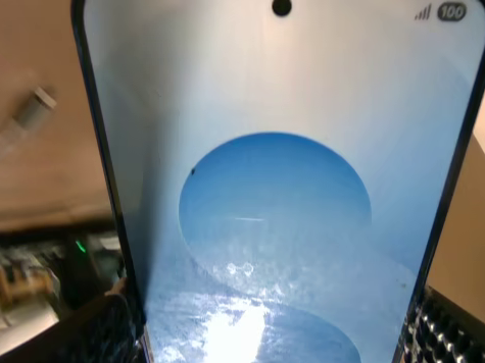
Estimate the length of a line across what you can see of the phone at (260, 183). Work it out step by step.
Actual size: about 7.9 cm
Endpoints: (108, 183), (454, 183)
Apparent size = 454 - 108 = 346 px
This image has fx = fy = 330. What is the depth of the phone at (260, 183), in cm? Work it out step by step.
Depth = focal length * actual size / apparent size = 330 * 7.9 / 346 = 7.5 cm
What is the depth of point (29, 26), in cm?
15.5
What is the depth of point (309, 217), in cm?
7.9
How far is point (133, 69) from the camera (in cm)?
6.7
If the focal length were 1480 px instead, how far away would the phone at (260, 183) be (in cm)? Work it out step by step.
Depth = focal length * actual size / apparent size = 1480 * 7.9 / 346 = 33.8 cm
